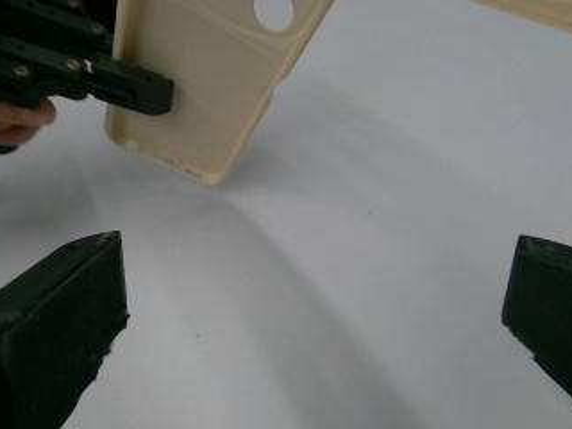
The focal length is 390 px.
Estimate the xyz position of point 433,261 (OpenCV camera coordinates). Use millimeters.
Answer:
(82, 26, 219)

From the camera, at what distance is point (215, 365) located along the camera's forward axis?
0.21 metres

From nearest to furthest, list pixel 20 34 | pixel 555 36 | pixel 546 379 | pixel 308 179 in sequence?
1. pixel 546 379
2. pixel 20 34
3. pixel 308 179
4. pixel 555 36

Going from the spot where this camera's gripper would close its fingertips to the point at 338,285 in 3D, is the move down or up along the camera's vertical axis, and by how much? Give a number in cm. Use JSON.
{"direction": "down", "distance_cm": 3.3}

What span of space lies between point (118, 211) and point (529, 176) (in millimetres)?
283

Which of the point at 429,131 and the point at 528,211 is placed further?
the point at 429,131

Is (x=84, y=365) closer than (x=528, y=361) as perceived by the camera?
Yes

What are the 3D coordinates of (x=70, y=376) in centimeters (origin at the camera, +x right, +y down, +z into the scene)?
(-3.7, 2.8, 6.5)

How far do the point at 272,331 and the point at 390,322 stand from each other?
0.06 m

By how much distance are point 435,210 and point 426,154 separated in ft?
0.16

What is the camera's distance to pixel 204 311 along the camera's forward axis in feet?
0.74

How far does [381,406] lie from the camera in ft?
0.59

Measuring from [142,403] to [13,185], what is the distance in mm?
249

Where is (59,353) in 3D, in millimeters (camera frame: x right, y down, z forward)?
(-37, 23, 63)

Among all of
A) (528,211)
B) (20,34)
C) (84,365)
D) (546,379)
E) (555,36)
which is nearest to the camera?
(84,365)

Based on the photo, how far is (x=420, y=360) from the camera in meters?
0.19

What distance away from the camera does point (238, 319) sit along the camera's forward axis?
0.22 m

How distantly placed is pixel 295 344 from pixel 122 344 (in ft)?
0.34

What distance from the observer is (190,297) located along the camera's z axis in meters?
0.23

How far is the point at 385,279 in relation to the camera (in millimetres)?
218

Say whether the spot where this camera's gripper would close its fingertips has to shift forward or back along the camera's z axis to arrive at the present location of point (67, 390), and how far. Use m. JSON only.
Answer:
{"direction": "back", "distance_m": 0.048}

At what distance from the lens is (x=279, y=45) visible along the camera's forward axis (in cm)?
18.2

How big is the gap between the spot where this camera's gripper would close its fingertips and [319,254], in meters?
0.12

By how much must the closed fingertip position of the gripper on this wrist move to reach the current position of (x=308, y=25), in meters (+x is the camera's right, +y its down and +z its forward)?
(0.004, -0.090, 0.059)

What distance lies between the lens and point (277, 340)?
0.21 meters

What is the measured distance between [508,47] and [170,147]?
284mm

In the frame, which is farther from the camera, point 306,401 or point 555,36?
point 555,36
